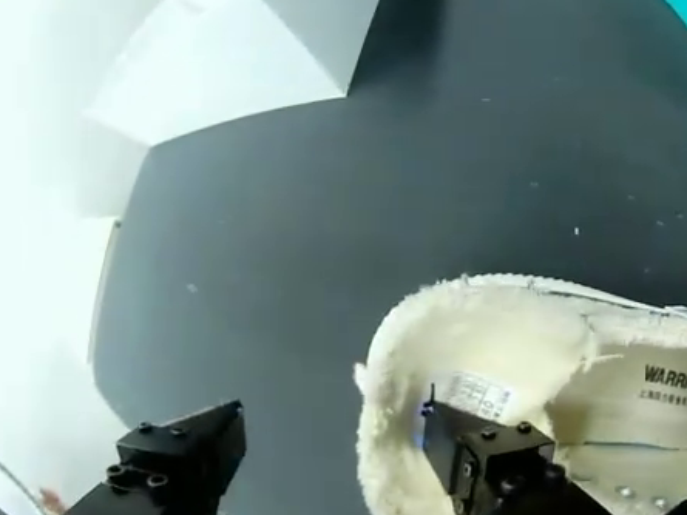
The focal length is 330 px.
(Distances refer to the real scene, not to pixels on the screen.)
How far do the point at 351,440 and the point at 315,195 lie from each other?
0.613 ft

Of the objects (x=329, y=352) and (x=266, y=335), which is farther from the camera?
(x=266, y=335)

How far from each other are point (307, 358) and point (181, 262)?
0.192 metres

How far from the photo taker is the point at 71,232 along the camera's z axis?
2.958 feet

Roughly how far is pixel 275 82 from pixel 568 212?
0.263m

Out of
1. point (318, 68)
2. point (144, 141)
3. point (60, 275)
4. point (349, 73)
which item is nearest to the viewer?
point (318, 68)

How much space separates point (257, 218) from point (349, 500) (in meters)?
0.243

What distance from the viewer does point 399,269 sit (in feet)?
0.697

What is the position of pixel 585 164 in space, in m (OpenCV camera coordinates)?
(0.164, -0.069, 0.171)

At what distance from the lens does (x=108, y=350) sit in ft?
1.235

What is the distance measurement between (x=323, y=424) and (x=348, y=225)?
0.472 ft

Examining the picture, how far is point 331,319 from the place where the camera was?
0.736 feet

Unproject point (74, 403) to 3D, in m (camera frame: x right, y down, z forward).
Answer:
(-1.101, 0.560, 0.893)

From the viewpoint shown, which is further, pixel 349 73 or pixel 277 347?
pixel 349 73

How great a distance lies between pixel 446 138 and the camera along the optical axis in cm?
22.3

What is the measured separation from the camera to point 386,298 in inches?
8.28

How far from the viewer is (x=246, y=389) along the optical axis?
24.3 centimetres

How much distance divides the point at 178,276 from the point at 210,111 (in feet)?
0.642

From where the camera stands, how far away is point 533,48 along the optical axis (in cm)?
20.6

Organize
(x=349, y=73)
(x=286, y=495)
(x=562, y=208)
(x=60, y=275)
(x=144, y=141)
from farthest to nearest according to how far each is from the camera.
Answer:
(x=60, y=275), (x=144, y=141), (x=349, y=73), (x=286, y=495), (x=562, y=208)

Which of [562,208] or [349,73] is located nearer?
[562,208]

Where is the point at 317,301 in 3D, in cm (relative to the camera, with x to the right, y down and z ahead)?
(-1.9, 3.2, 23.3)

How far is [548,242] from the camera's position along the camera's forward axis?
0.172 m
